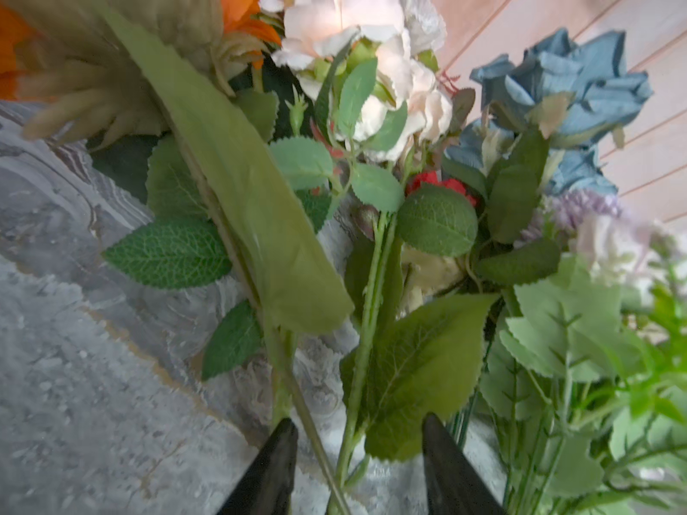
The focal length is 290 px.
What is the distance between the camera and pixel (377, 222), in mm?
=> around 176mm
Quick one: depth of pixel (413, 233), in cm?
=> around 16.1cm
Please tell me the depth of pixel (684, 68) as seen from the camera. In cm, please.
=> around 27.3cm
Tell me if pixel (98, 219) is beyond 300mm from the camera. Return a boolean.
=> false
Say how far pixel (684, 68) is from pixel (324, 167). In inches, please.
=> around 15.7in
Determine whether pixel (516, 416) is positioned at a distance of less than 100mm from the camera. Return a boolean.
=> false
